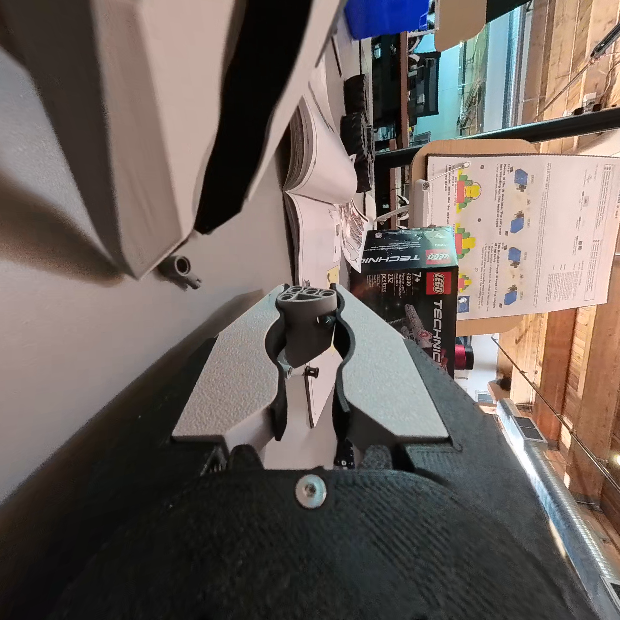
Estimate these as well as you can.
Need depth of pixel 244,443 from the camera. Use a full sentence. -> Pixel 244,443 appears at a camera distance of 67 mm.
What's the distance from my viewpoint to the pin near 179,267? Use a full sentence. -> The picture puts the pin near 179,267 at a depth of 97 mm.
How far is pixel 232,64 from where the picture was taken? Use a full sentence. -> In camera coordinates, pixel 232,64 has a depth of 68 mm.
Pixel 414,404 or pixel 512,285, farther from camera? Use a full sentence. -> Given pixel 414,404 and pixel 512,285, the farther one from the lens is pixel 512,285.
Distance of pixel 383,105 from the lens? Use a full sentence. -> The depth of pixel 383,105 is 1560 mm.
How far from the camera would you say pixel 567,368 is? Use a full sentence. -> The camera is separated from pixel 567,368 by 4716 mm.
